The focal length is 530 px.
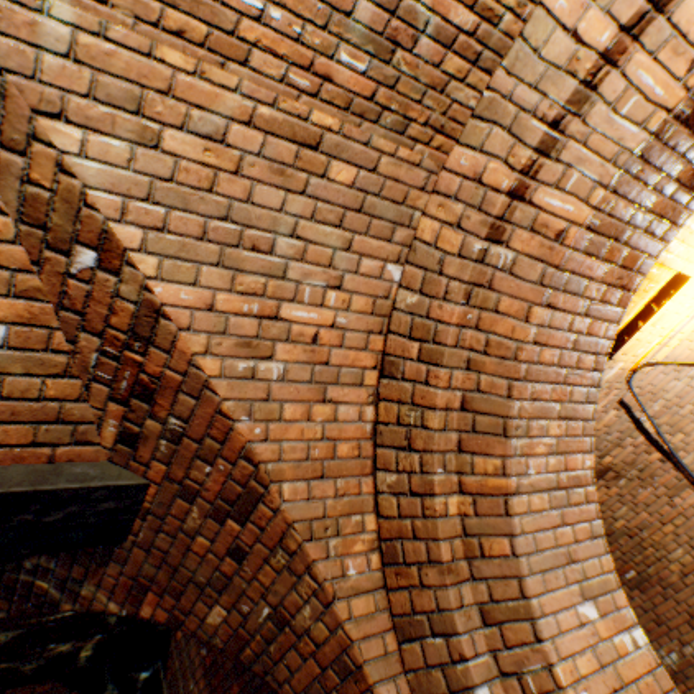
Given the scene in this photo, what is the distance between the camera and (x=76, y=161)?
71.1 inches

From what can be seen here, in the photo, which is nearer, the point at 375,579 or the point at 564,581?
the point at 564,581

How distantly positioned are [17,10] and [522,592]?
267cm

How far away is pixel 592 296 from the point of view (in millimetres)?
2411

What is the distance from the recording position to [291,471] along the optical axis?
2.44m

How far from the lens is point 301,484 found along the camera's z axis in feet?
8.06

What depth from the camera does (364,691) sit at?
7.62ft

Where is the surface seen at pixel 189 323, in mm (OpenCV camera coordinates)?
(-647, -93, 2161)

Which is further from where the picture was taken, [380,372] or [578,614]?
[380,372]

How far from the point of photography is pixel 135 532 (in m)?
2.81

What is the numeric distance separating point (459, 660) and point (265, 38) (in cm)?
255

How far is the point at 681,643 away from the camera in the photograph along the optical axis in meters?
6.01

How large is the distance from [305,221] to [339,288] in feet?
1.23

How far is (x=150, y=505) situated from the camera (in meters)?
2.69

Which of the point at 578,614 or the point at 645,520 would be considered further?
the point at 645,520

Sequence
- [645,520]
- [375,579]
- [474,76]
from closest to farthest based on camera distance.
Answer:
[474,76]
[375,579]
[645,520]

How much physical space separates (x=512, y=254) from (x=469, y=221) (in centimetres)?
24

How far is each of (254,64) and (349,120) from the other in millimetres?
467

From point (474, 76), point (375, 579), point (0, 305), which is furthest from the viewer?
point (375, 579)

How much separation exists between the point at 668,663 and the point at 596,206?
6.52m

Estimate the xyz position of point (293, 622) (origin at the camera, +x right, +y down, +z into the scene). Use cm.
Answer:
(-27, 138, 256)

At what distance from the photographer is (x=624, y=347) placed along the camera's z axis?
435cm

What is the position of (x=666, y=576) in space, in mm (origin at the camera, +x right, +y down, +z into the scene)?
(3734, 2692, 6085)
